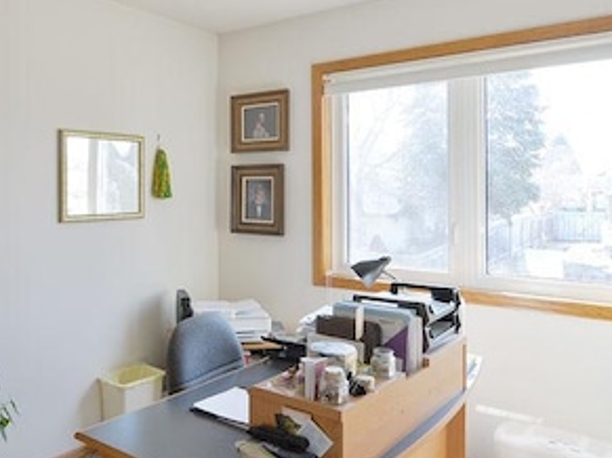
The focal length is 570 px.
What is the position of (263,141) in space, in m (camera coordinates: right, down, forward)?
(-0.29, -0.56, 3.64)

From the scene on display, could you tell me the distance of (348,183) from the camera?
3559mm

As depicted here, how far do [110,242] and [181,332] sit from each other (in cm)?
103

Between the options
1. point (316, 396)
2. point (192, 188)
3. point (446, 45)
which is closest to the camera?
point (316, 396)

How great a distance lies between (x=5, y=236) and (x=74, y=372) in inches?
33.4

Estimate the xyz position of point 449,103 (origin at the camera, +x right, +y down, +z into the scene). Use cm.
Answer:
(71, -67, 317)

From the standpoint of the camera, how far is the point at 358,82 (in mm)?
3327

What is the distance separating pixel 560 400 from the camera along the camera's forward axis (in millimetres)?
2982

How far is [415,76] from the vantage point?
3.17 metres

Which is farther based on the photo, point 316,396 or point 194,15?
point 194,15

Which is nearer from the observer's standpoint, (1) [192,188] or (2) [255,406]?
(2) [255,406]

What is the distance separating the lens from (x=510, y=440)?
2.81 m

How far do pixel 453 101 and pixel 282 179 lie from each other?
107cm

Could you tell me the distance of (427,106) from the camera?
3.26 meters

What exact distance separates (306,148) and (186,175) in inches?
30.6

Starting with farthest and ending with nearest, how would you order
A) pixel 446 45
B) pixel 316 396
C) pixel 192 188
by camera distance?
pixel 192 188
pixel 446 45
pixel 316 396

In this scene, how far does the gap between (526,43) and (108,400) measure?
9.09ft

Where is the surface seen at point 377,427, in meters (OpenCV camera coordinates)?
(0.17, 0.53, 1.64)

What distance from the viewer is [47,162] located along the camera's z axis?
106 inches

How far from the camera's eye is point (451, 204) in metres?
3.21

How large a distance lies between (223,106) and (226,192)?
59 centimetres

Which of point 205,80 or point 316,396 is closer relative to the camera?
point 316,396

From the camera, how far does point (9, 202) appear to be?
8.28 feet
